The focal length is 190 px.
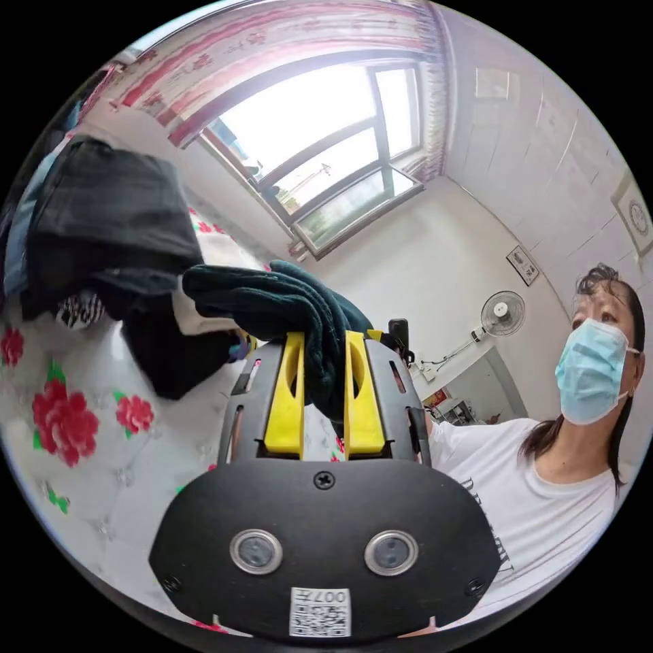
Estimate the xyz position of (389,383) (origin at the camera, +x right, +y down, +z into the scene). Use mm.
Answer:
(28, 24, 84)

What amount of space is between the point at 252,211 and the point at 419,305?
1903mm

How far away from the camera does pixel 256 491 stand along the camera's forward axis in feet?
0.135

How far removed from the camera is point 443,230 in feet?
6.163

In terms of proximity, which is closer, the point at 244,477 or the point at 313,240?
the point at 244,477

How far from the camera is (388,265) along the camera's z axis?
206.8cm

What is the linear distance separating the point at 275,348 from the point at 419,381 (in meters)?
2.034

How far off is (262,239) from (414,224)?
178.5 cm

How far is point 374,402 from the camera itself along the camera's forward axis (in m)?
0.076

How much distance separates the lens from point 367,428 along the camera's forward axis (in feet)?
0.218

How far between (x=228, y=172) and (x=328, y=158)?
4.019ft

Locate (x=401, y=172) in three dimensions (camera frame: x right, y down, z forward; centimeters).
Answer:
(86.8, -188.8, 170.7)

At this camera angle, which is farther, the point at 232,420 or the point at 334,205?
the point at 334,205

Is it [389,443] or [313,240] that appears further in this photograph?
[313,240]

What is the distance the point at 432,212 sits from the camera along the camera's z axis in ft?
6.354

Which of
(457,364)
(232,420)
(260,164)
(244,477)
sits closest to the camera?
(244,477)

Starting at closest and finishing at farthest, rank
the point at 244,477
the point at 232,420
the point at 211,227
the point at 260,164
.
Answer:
the point at 244,477 < the point at 232,420 < the point at 211,227 < the point at 260,164

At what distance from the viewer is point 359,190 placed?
198.8cm

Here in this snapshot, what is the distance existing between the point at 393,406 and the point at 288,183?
2.371 metres

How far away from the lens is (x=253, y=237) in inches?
67.09

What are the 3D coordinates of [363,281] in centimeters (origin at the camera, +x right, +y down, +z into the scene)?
(40.4, -57.5, 214.4)

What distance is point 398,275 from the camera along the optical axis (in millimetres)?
2022

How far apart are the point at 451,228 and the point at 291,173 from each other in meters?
1.961
